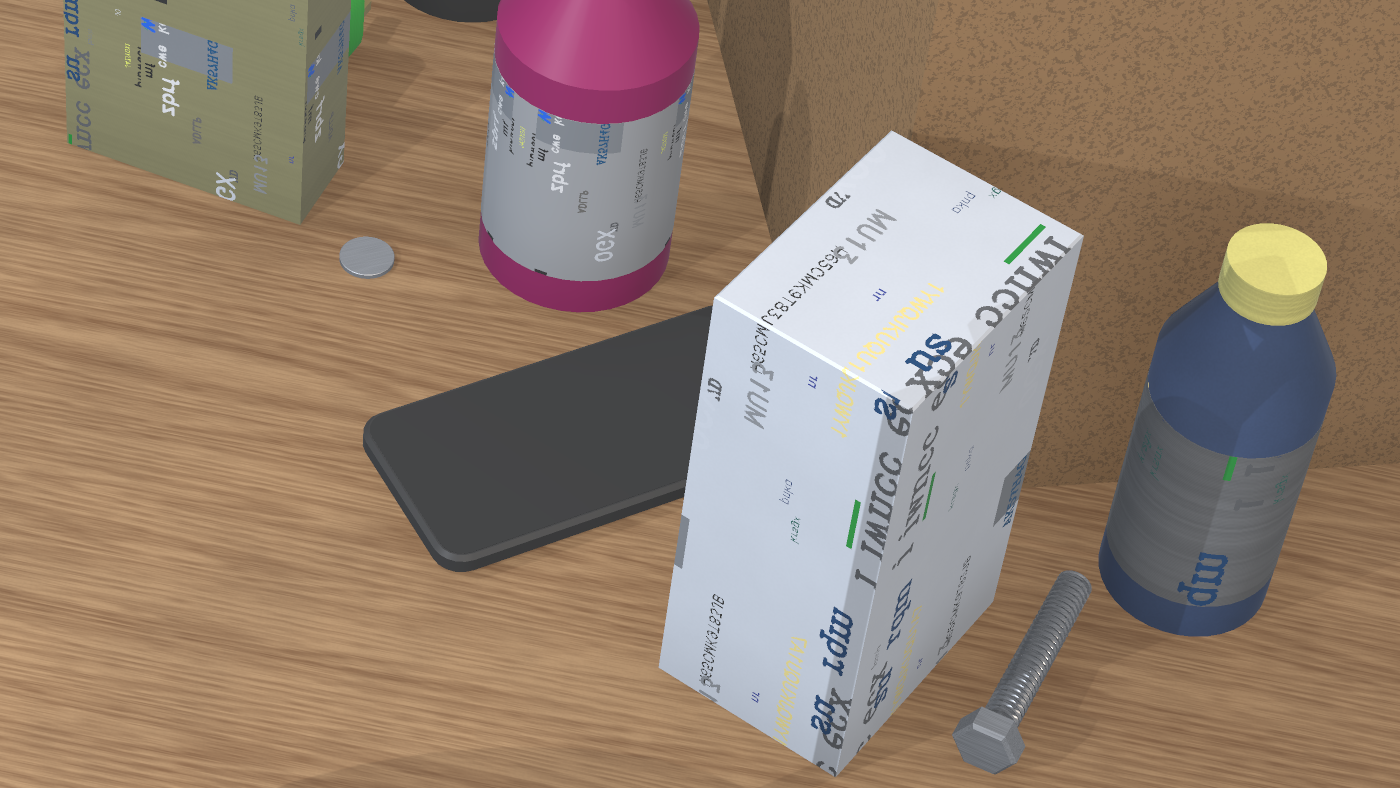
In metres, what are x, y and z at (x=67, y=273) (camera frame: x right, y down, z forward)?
(-0.211, -0.040, 1.251)

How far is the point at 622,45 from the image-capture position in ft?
3.897

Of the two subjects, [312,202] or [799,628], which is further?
[312,202]

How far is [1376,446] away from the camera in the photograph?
124.5cm

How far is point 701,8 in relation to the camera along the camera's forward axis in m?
1.376

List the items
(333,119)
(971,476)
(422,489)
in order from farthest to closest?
(333,119), (422,489), (971,476)

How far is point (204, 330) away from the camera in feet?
4.066

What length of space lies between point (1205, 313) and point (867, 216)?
0.119 meters

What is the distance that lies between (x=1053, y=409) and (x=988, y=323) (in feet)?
0.534

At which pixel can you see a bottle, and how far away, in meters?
[1222, 440], 1.127 meters

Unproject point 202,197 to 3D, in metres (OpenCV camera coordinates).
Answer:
(-0.170, -0.067, 1.282)

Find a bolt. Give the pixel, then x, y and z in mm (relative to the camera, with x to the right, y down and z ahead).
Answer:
[1022, 679], at (99, 88, 1154)

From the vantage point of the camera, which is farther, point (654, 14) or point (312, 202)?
point (312, 202)

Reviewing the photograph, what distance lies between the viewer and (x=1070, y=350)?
3.879 feet

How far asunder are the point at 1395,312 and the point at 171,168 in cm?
41.5

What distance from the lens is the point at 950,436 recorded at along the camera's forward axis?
41.77 inches

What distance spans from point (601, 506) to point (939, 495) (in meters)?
0.151

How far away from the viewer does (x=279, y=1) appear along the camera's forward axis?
3.965ft

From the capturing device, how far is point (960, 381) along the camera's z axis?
41.05 inches
